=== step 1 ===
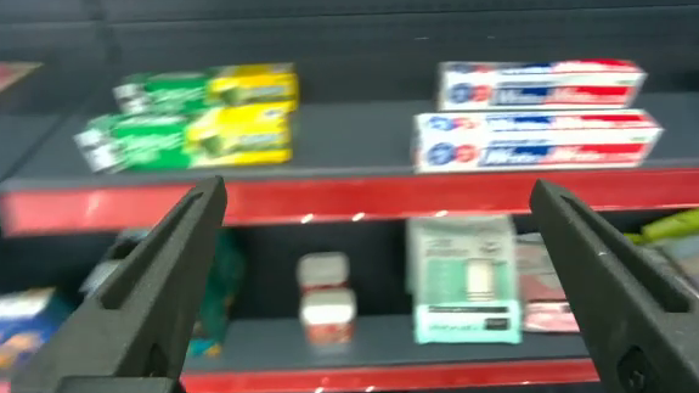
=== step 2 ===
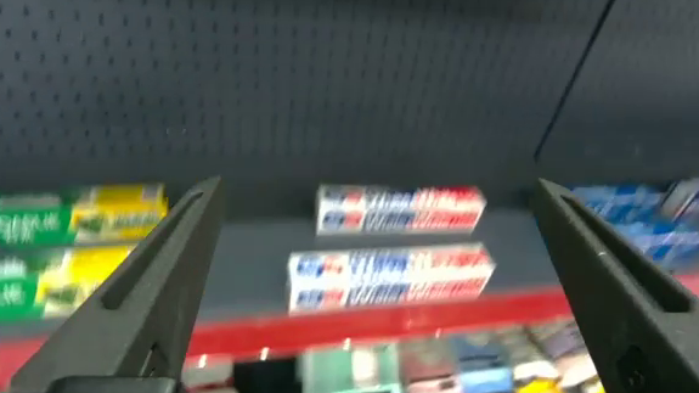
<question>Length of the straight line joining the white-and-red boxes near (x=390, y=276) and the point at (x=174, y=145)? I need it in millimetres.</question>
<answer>365 mm.</answer>
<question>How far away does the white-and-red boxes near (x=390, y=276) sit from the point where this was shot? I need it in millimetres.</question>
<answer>384 mm.</answer>
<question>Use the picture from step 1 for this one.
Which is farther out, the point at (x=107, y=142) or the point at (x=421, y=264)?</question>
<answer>The point at (x=421, y=264).</answer>
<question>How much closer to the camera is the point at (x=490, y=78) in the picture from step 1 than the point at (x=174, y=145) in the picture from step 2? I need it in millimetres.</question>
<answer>127 mm.</answer>
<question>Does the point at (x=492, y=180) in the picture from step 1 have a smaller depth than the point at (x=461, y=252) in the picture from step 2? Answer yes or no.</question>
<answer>Yes.</answer>
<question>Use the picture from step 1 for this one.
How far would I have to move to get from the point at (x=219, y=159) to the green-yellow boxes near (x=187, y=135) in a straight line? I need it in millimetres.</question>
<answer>35 mm.</answer>
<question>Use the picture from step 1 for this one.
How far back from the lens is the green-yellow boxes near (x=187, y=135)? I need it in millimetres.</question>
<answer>368 mm.</answer>
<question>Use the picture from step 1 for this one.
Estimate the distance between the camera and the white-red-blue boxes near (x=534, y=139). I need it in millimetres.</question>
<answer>344 mm.</answer>
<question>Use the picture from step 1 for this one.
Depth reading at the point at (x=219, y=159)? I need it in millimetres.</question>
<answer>384 mm.</answer>
